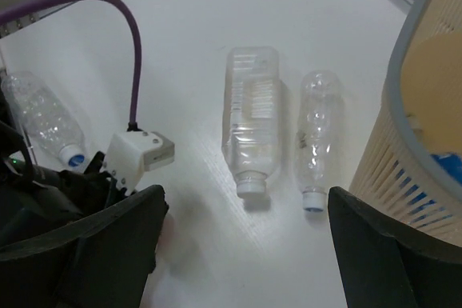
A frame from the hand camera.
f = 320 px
Question: fingertips to the white cap at x=71, y=155, forward component along the tool axis only?
Answer: approx. 8.5 inches

Question: How should I move, left or right, to get my gripper in line with the white cap at x=71, y=155?
Answer: left

